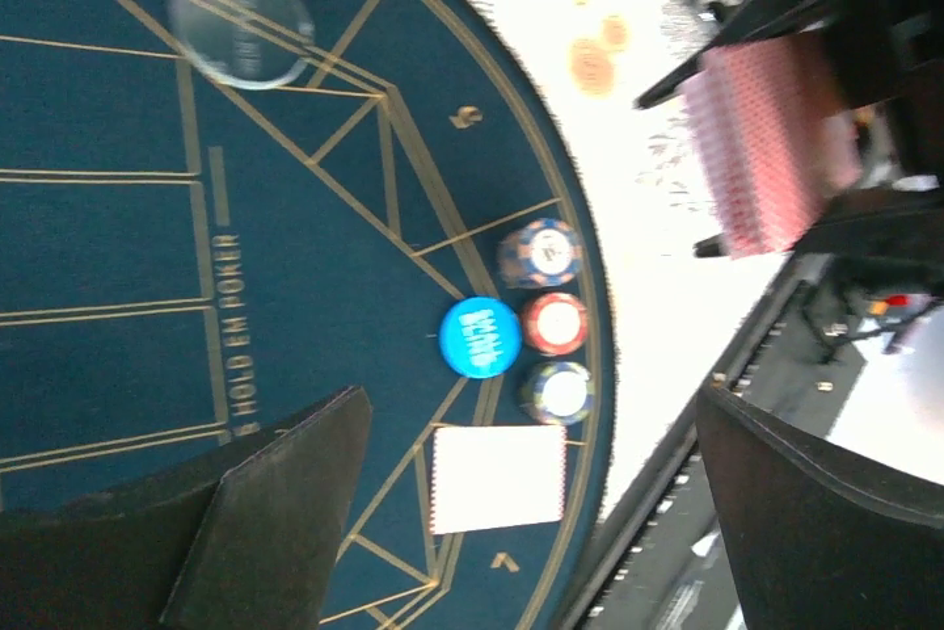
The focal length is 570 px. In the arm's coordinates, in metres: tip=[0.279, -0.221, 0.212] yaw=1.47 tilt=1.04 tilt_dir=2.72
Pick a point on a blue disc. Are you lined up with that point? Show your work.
Blue disc: at (480, 337)
Where the gripper would land, going straight down: (376, 378)
Offset right in the picture ≈ 0.061 m
Offset up in the picture ≈ 0.024 m
Picture right, in the arm's axes = (cos(yaw), sin(yaw)) = (cos(1.47), sin(1.47)) = (0.101, 0.995)
Picture up, in the arm's axes = (-sin(yaw), cos(yaw)) = (-0.995, 0.101)
Move = offset right × picture right + offset up × picture up = 0.061 × (0.101, 0.995) + 0.024 × (-0.995, 0.101) = (-0.018, 0.063) m
Target = tip + move = (0.279, -0.221) + (-0.018, 0.063) = (0.261, -0.158) m
Length of the move = √((-0.018)² + 0.063²) = 0.066 m
Lined up (within 0.02 m)? 0.066 ≥ 0.02, so no
